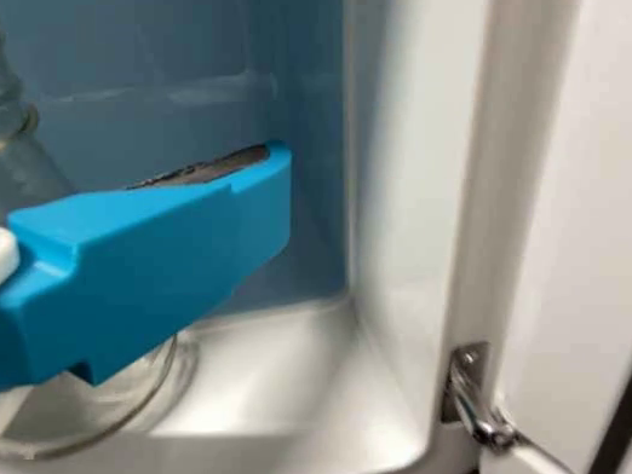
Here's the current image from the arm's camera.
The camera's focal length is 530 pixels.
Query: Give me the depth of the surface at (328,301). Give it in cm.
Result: 23.7 cm.
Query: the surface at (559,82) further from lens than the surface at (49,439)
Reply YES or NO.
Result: NO.
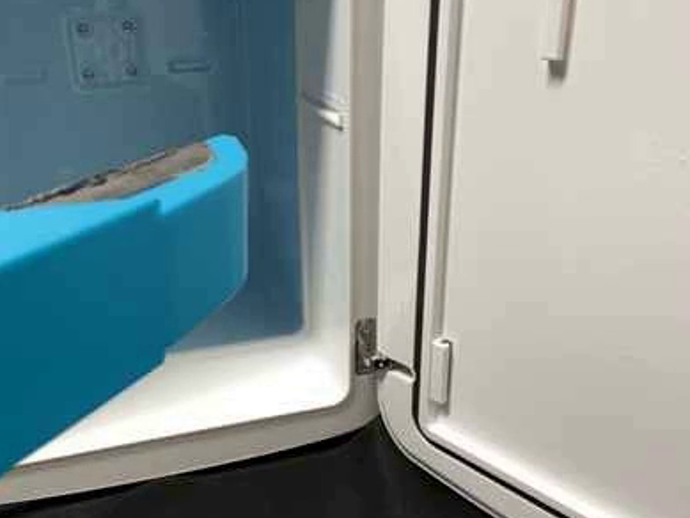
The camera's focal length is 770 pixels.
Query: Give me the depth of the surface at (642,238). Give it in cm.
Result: 29.7 cm.
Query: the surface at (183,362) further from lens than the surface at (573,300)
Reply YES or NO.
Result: YES.
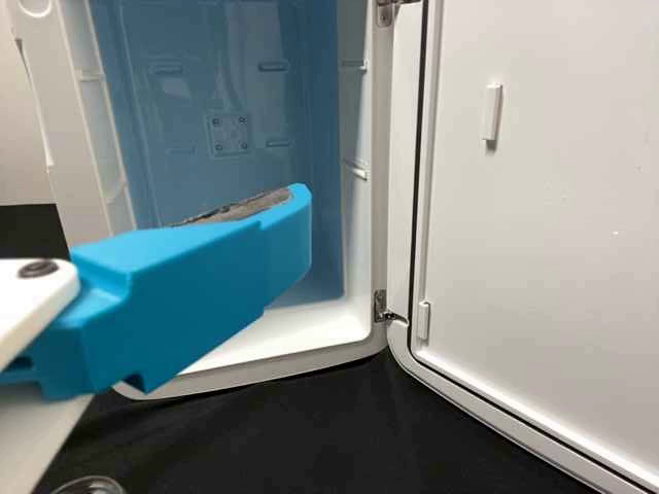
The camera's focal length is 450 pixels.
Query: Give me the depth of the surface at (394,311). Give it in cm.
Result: 40.5 cm.
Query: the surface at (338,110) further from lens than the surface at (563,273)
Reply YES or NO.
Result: YES.
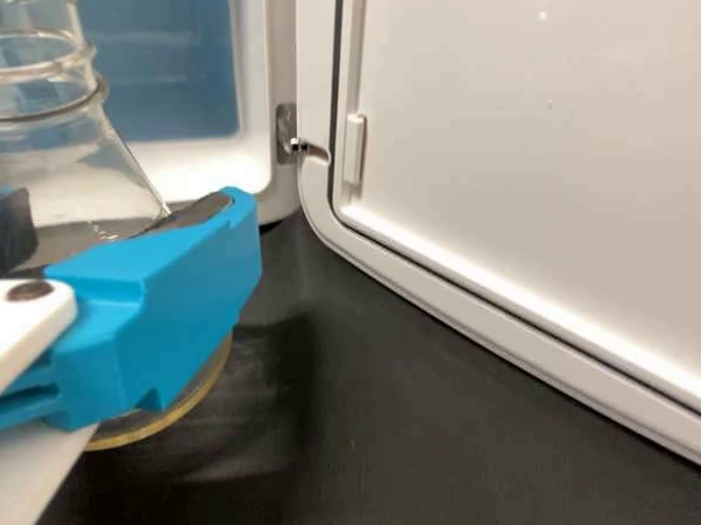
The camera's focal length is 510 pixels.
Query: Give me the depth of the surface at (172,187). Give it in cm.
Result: 29.5 cm.
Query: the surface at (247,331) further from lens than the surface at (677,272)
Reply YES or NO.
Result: YES.
